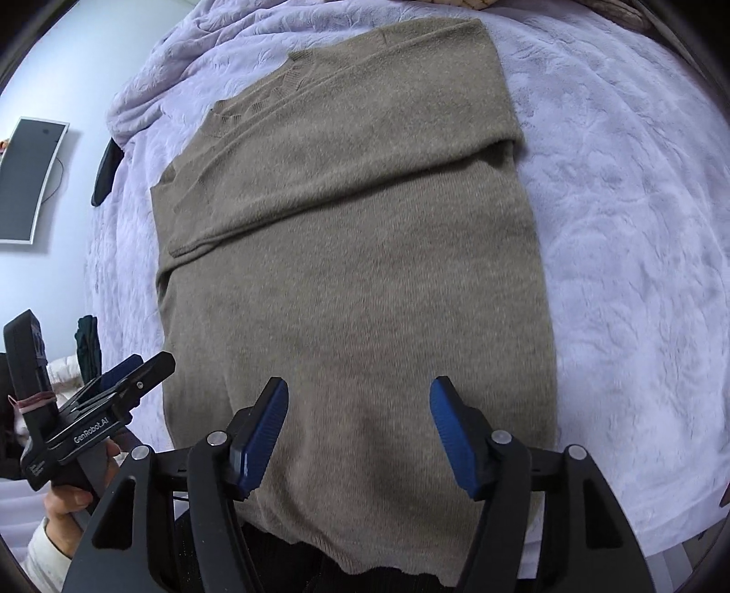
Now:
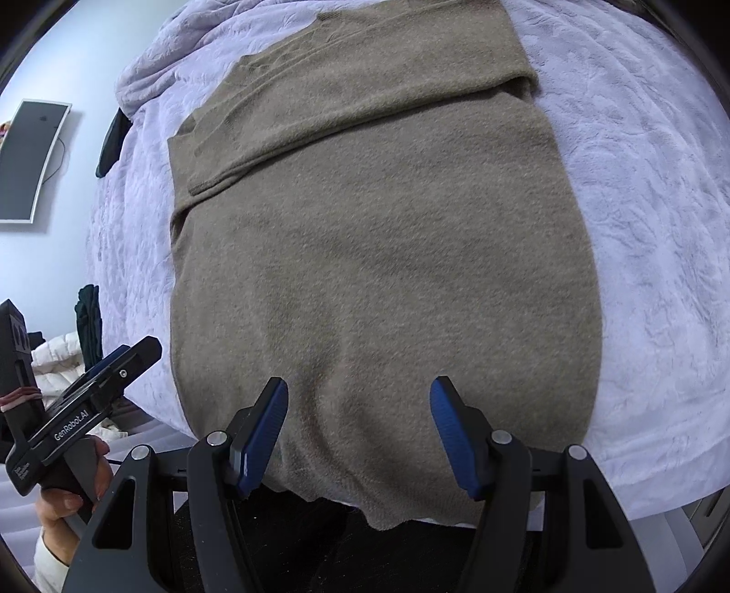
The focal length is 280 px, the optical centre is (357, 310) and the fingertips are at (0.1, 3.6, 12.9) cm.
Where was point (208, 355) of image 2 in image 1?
[196, 417]
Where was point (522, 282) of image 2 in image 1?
[474, 398]
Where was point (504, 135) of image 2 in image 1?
[475, 224]
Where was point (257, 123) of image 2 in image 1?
[227, 190]
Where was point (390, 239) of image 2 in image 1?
[346, 345]
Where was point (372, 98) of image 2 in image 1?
[333, 173]
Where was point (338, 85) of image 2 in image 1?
[302, 151]
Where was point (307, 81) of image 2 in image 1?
[273, 143]
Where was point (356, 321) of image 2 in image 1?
[317, 420]
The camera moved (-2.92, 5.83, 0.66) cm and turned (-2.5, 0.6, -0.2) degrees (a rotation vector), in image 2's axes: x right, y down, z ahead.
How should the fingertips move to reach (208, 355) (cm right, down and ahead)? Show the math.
Match in image 1: (196, 417)
Lens distortion: too large to triangulate
Estimated depth ~ 25.0 cm
Right of the camera ~ -14.9 cm
Down from the camera ~ 4.6 cm
Offset = (right, down, depth) - fingertips = (-14.9, 4.6, 25.0) - (0.1, 3.6, 12.9) = (-15.0, 1.0, 12.1) cm
Between the fingers? no
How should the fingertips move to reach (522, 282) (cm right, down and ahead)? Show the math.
Match in image 1: (474, 398)
Lens distortion: too large to triangulate
Estimated depth ~ 13.7 cm
Right of the camera ~ 9.3 cm
Down from the camera ~ -1.6 cm
Offset = (right, down, depth) - fingertips = (9.3, -1.6, 13.7) - (0.1, 3.6, 12.9) = (9.2, -5.2, 0.8) cm
Between the fingers? no
